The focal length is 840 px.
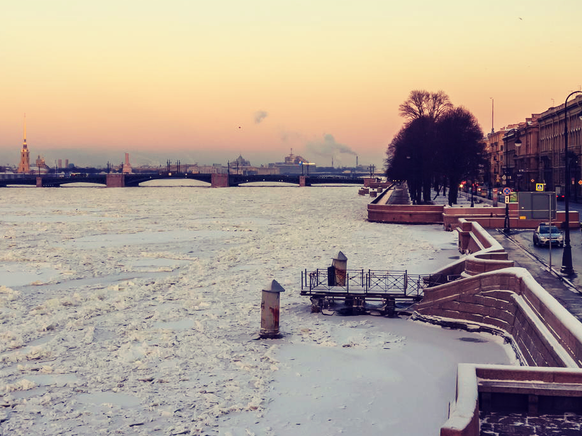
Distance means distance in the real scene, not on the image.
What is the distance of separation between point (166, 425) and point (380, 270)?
25.1m

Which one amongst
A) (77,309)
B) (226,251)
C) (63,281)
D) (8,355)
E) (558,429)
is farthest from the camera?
(226,251)

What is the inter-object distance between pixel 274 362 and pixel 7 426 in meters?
7.49

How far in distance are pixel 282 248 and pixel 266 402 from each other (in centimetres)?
3969

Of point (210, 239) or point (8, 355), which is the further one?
point (210, 239)

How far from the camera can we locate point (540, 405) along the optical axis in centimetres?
1112

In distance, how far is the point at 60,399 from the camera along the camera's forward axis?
1690cm

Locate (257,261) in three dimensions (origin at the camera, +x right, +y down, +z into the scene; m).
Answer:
(-1.89, 2.50, 47.05)

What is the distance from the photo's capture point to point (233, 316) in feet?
91.1

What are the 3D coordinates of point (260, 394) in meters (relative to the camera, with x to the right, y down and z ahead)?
(-0.65, 3.73, 17.45)

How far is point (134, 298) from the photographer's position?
31.8 m

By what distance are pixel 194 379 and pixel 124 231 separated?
56339 millimetres

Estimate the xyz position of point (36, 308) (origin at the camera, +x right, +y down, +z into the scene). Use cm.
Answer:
(-904, 323, 2923)

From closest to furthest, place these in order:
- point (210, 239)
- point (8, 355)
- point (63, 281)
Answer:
point (8, 355)
point (63, 281)
point (210, 239)

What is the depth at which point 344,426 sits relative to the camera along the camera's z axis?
49.2ft

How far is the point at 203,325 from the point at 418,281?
9014 millimetres

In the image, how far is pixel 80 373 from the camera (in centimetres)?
1929

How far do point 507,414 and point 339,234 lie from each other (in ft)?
197

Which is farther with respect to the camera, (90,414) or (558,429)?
(90,414)

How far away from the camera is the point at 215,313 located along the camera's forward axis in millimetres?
28345

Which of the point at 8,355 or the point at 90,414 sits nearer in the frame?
the point at 90,414

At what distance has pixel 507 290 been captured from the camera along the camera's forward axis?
2311 centimetres

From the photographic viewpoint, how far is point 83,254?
2009 inches
